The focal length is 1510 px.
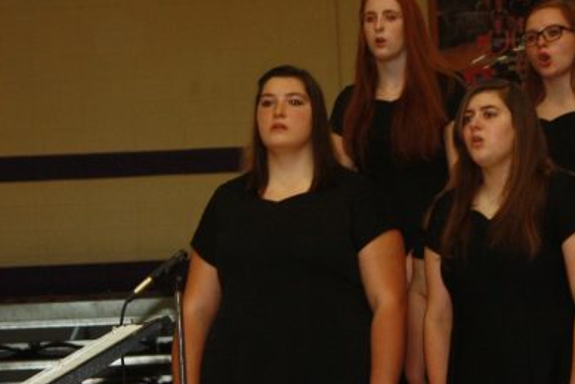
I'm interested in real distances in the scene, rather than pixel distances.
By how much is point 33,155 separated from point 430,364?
5222 mm

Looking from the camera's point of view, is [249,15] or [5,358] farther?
[249,15]

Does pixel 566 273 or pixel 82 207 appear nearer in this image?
pixel 566 273

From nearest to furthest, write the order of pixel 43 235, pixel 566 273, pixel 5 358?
pixel 566 273
pixel 5 358
pixel 43 235

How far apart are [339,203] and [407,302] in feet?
1.27

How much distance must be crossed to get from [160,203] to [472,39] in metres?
2.16

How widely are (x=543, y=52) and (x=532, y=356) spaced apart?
1.05 metres

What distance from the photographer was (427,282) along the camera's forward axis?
4427 mm

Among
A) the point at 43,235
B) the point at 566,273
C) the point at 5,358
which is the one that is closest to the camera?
the point at 566,273

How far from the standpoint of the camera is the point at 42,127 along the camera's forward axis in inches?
363

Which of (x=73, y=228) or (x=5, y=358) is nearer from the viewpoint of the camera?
(x=5, y=358)

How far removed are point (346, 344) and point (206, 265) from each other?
1.76ft

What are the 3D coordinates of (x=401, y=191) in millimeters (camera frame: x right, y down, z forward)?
(358, -3, 4783)

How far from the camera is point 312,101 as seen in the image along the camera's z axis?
4.57 metres

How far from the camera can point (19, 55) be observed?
30.3 feet

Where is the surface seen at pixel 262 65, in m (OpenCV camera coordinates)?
(-0.16, -0.78, 9.32)

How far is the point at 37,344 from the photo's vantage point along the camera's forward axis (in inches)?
295

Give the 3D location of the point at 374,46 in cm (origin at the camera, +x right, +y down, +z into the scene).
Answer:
(28, -47, 484)

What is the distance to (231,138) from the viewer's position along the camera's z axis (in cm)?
932

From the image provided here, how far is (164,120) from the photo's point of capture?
9.29 meters

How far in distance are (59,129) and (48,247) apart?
0.73m

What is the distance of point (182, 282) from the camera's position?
4.16 meters

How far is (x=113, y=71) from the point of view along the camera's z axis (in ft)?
30.4
